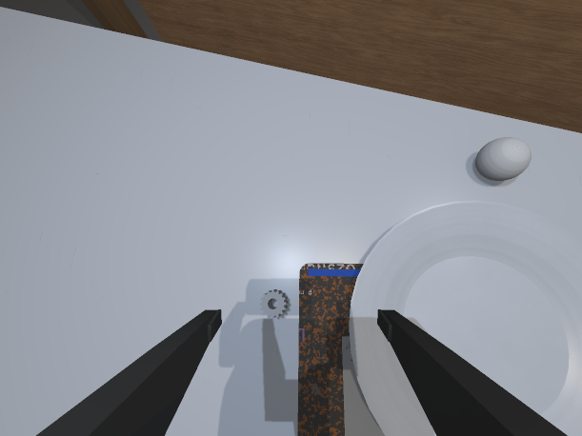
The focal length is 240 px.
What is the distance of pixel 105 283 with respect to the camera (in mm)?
244

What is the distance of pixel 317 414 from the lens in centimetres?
19.5

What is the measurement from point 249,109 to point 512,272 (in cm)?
31.6

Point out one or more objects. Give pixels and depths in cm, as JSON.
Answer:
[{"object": "ball", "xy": [503, 159], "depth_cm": 20.5}, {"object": "gear", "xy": [268, 304], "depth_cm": 20.5}, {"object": "plate", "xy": [486, 312], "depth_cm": 20.0}]

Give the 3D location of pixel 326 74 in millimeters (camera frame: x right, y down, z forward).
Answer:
(95, -376, 630)

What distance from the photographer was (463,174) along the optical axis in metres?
0.24

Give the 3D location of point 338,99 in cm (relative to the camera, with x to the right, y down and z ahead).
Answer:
(5.6, -13.8, 27.9)

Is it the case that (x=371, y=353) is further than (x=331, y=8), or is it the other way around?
(x=331, y=8)

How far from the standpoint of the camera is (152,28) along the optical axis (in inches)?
51.72

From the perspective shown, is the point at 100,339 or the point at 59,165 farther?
the point at 59,165

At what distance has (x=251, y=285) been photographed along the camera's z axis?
23.0 cm

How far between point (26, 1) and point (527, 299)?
8.466 feet

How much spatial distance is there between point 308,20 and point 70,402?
27.76 inches

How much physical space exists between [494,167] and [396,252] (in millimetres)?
118

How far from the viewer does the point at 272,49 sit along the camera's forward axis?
2.017 feet

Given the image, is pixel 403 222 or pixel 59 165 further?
pixel 59 165

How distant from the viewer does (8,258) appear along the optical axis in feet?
0.86

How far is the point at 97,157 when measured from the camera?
11.32 inches
